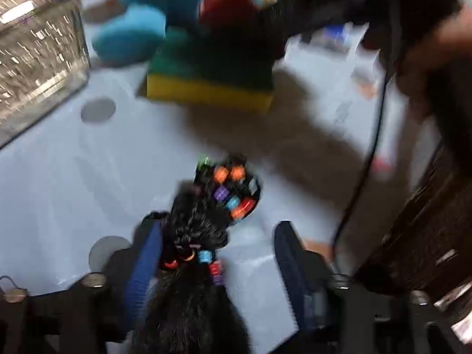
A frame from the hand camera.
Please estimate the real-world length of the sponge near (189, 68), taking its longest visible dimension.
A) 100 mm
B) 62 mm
A)

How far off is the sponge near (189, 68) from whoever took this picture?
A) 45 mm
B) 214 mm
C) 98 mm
B)

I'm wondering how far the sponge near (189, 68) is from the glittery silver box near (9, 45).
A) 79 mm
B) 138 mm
B)

